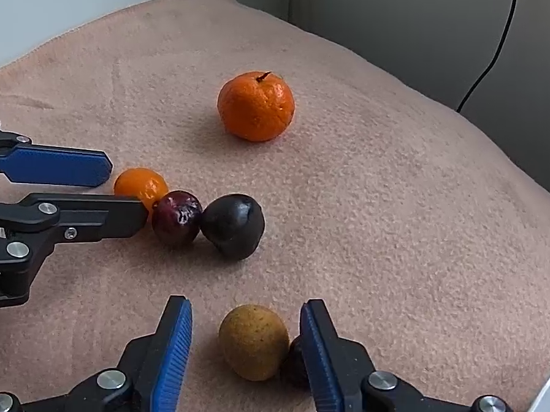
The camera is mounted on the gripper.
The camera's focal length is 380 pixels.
- Can the hand, opened 0.5 inches, get around the brown fruit at (252, 340)? Reply YES or NO.
- NO.
- Please tell me the depth of the brown fruit at (252, 340) as seen from the camera. Use a full sentence.
- The brown fruit at (252, 340) lies at roughly 4.8 inches from the camera.
